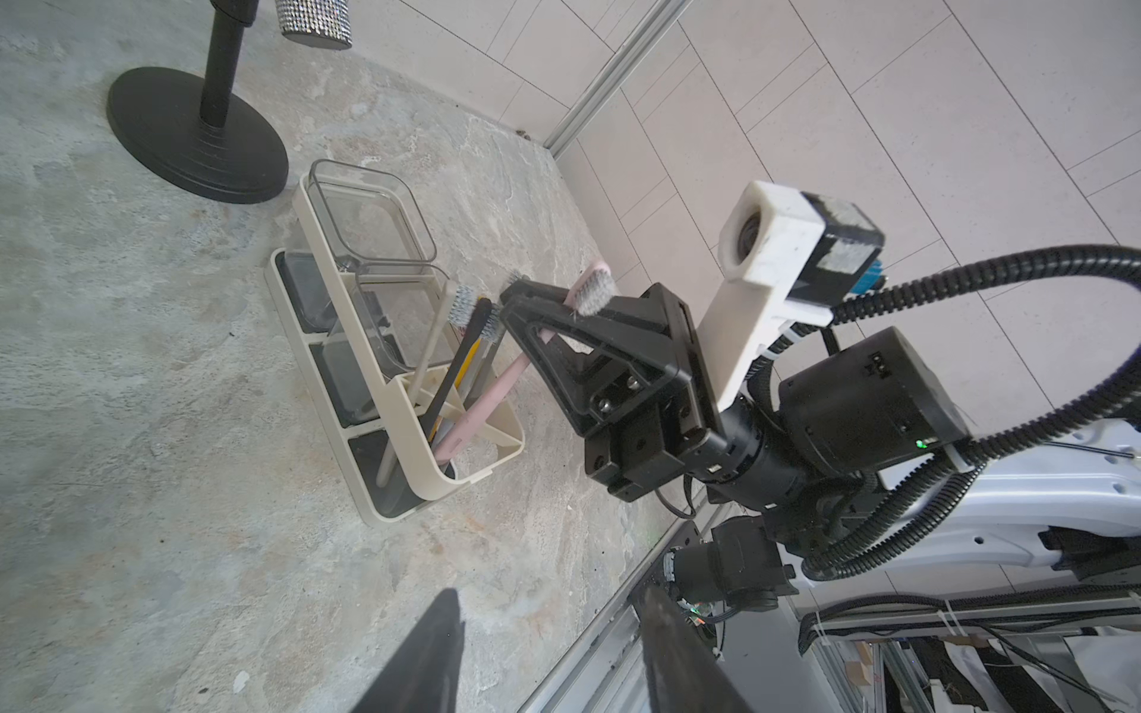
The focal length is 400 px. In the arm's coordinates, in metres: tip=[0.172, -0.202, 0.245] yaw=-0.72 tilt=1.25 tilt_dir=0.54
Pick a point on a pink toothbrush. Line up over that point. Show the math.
Pink toothbrush: at (487, 401)
Going straight down, the gripper lands at: (284, 661)
Gap right in the picture ≈ 0.036 m
Gap up in the picture ≈ 0.120 m
Picture right, in the arm's axes = (cos(yaw), sin(yaw)) = (cos(-0.72), sin(-0.72)) = (0.752, -0.659)
Picture up, in the arm's axes = (-sin(yaw), cos(yaw)) = (0.659, 0.752)
Move = gap right × picture right + gap up × picture up = 0.036 × (0.752, -0.659) + 0.120 × (0.659, 0.752) = (0.106, 0.067) m
Target = tip + move = (0.172, -0.202) + (0.106, 0.067) = (0.278, -0.135) m
Length of the move = √(0.106² + 0.067²) = 0.125 m
Lined up before moving (within 0.02 m)? 0.125 ≥ 0.02, so no
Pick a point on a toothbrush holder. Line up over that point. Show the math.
Toothbrush holder: at (425, 472)
Going straight down, the gripper lands at: (284, 661)
Gap right in the picture ≈ 0.022 m
Gap up in the picture ≈ 0.086 m
Picture right, in the arm's axes = (cos(yaw), sin(yaw)) = (cos(-0.72), sin(-0.72)) = (0.752, -0.659)
Picture up, in the arm's axes = (-sin(yaw), cos(yaw)) = (0.659, 0.752)
Move = gap right × picture right + gap up × picture up = 0.022 × (0.752, -0.659) + 0.086 × (0.659, 0.752) = (0.073, 0.050) m
Target = tip + move = (0.172, -0.202) + (0.073, 0.050) = (0.245, -0.152) m
Length of the move = √(0.073² + 0.050²) = 0.088 m
Lined up before moving (within 0.02 m)? 0.088 ≥ 0.02, so no
